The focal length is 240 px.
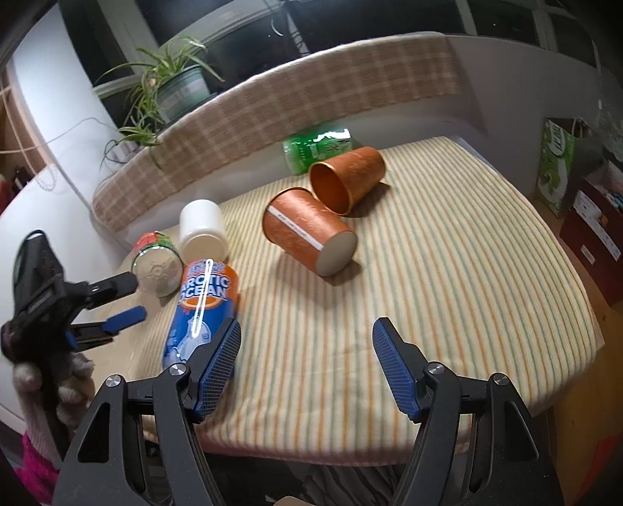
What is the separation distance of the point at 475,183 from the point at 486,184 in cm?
1.5

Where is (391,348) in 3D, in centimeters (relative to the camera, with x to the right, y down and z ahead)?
(3.4, 3.6, 8.7)

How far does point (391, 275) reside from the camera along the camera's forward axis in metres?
0.210

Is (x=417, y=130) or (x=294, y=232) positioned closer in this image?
(x=294, y=232)

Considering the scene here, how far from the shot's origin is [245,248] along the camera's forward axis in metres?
0.320

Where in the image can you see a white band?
(308, 236)

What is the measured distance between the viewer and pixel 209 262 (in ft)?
0.759

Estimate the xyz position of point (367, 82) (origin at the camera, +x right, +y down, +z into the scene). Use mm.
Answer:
(102, -296, 312)

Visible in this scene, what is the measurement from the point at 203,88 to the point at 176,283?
18.58 inches

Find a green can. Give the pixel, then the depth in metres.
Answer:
(317, 150), 0.368 metres

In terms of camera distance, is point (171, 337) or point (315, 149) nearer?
point (171, 337)

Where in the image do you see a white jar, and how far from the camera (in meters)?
(203, 230), 0.277 meters

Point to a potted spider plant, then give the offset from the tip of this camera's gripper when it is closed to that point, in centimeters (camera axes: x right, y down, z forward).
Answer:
(168, 90), offset (-32.2, -42.6, 25.1)

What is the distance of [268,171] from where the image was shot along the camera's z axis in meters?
0.446

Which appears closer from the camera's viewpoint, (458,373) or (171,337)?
(458,373)

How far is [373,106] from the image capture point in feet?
1.137

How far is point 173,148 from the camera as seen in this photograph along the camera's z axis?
1.279 ft

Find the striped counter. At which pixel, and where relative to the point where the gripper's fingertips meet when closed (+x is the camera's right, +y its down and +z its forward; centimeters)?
[447, 272], offset (12.5, -2.4, 5.8)

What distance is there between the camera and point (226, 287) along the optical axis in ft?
0.737

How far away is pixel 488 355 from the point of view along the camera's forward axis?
0.423ft

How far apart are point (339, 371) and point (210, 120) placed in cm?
43.6

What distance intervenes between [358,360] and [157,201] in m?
0.547
